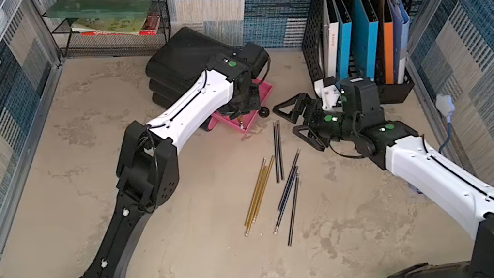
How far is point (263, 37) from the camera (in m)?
1.239
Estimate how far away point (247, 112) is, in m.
0.867
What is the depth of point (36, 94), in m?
1.153
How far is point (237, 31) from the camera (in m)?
1.223
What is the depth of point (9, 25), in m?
0.824
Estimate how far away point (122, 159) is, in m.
0.614
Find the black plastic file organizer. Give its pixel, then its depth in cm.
(352, 27), 87.2 cm
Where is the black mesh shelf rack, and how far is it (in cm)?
(133, 22), 103.8 cm
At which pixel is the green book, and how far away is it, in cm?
(135, 7), 101.7 cm
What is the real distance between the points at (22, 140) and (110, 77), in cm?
31.0
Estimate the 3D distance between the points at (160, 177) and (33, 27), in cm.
80.1
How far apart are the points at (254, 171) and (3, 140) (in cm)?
66.6
